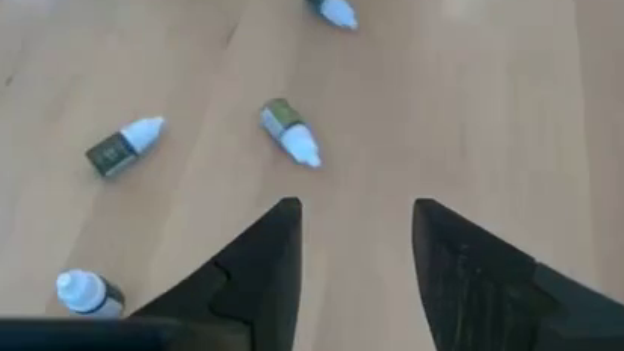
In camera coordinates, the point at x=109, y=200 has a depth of 11.1 in.
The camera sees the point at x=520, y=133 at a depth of 11.5 in.
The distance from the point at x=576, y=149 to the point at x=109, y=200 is 10.8 in.
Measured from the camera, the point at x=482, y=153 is 11.3 in away.
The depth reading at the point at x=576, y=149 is 11.3 in.
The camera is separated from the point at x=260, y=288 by 2.7 in.
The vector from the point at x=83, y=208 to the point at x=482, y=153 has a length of 9.2 in.
